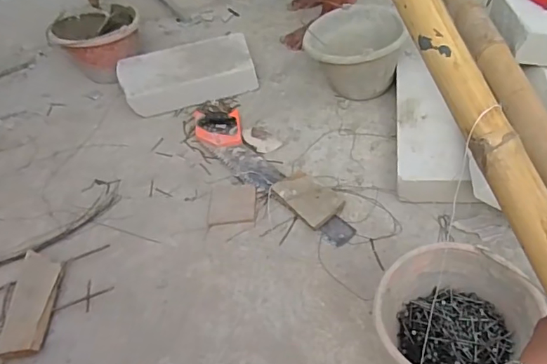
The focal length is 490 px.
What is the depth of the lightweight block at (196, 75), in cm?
133.4
